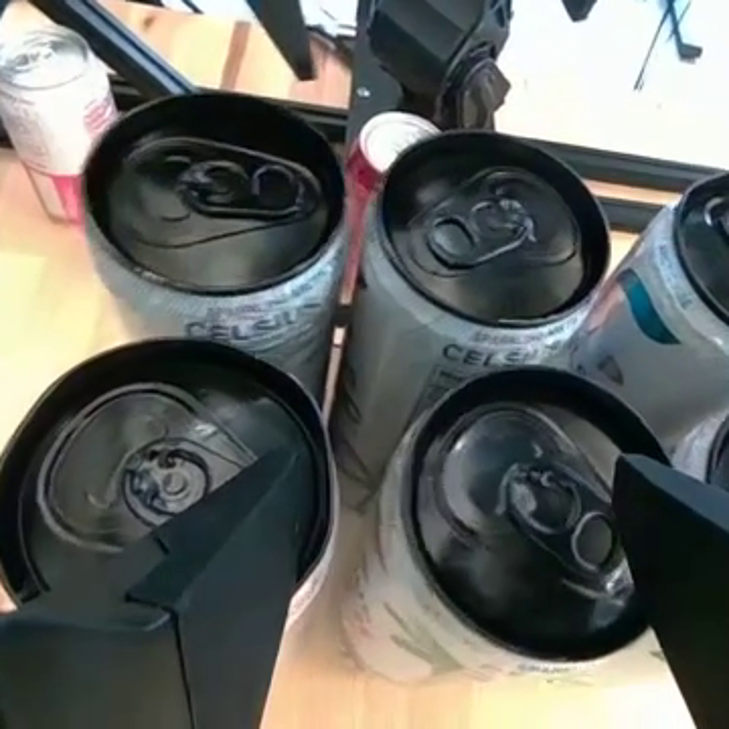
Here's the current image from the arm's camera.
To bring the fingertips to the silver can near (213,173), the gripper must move 5.2 cm to the left, 4.5 cm up and 4.6 cm forward.
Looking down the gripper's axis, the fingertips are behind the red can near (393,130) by 32.4 cm.
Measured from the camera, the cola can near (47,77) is 37.0 cm away.
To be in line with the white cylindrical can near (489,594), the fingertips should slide 0.2 cm to the right.
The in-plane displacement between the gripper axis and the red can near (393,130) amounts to 2.3 cm to the left and 4.8 cm up.
